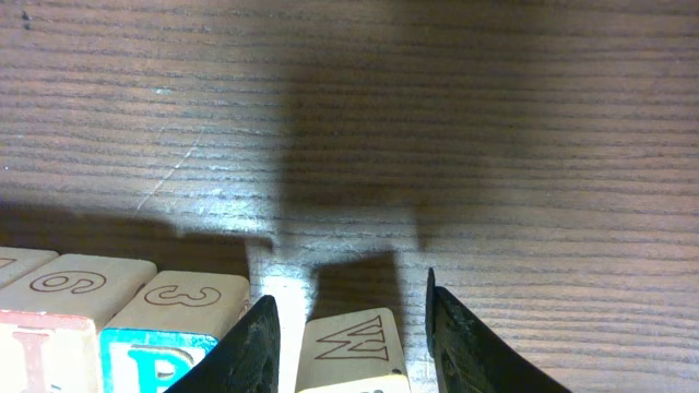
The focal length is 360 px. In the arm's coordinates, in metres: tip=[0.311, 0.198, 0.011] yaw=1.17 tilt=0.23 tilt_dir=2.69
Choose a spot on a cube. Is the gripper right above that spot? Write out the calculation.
Cube: at (158, 337)
Spot straight below the gripper: (344, 288)
Offset right in the picture ≈ -0.046 m
Offset up in the picture ≈ 0.002 m
Picture right, in the arm's axes = (cos(yaw), sin(yaw)) = (cos(1.17), sin(1.17)) = (0.390, 0.921)
Picture up, in the arm's axes = (-sin(yaw), cos(yaw)) = (-0.921, 0.390)
Move = offset right × picture right + offset up × picture up = -0.046 × (0.390, 0.921) + 0.002 × (-0.921, 0.390) = (-0.020, -0.042) m
Target = tip + move = (0.311, 0.198) + (-0.020, -0.042) = (0.291, 0.156) m
Length of the move = √((-0.020)² + (-0.042)²) = 0.047 m
Lined up (within 0.02 m)? 0.047 ≥ 0.02, so no
